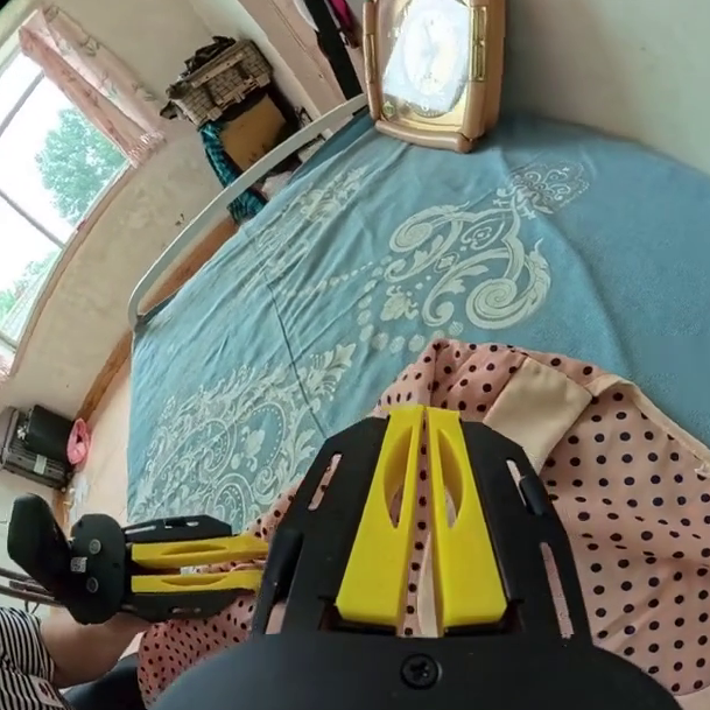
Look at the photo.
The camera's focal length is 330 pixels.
Need the farther of the spot at (x=334, y=289) and the spot at (x=642, y=377) from the camera. Tell me briefly. -> That would be the spot at (x=334, y=289).
I'm checking: the spot at (x=273, y=322) further than 250 millimetres from the camera? Answer yes or no. -> Yes.
If you measured straight from the spot at (x=524, y=399) to the spot at (x=598, y=480) with a ruler, what would you get? Tell me briefly. -> My estimate is 69 millimetres.
Please verify whether the lens is less than 100 millimetres from the spot at (x=656, y=268). Answer yes or no. -> No.
